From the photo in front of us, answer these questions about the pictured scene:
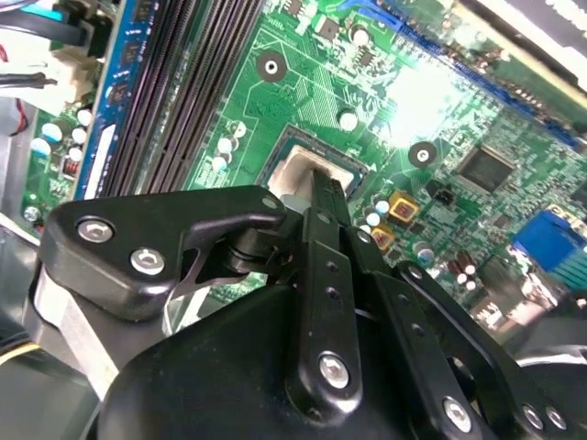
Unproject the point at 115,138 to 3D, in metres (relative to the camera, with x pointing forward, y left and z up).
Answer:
(0.150, 0.074, 0.033)

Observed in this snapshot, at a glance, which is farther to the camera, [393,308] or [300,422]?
[393,308]

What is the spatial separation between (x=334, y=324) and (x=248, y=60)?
0.363ft

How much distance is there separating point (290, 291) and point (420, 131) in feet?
0.34

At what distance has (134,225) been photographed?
0.08 metres

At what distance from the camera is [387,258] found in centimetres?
19.0

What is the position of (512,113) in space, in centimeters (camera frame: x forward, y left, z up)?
(15.0, -9.2, 4.3)

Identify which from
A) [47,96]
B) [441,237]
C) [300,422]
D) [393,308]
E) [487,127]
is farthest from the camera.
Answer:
[441,237]

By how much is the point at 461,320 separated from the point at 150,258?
90mm

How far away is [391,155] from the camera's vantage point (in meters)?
0.16

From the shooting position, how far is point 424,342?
83mm

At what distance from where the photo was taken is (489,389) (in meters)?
0.09

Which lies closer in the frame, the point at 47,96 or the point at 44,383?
the point at 47,96

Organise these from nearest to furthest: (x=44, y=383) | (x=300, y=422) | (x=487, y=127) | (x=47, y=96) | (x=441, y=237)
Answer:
(x=300, y=422), (x=47, y=96), (x=487, y=127), (x=441, y=237), (x=44, y=383)

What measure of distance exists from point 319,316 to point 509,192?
13.7 centimetres

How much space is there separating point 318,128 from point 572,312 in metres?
0.12

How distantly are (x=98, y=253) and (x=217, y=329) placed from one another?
2.7 centimetres

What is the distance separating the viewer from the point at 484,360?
0.319 feet

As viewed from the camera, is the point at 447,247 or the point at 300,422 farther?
the point at 447,247

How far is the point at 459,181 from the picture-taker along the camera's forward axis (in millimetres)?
166

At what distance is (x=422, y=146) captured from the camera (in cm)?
15.9

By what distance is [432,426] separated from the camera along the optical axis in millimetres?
63

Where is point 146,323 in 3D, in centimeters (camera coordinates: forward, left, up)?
(7.3, 3.0, -2.2)
